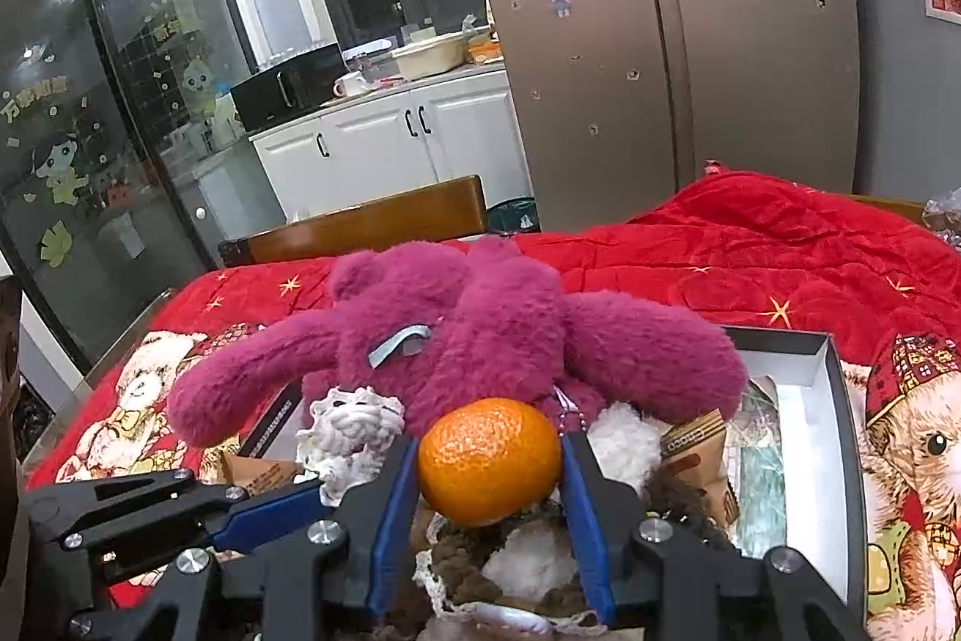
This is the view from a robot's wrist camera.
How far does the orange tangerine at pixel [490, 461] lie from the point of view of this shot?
Approximately 10.4 cm

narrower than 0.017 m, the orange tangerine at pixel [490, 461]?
No

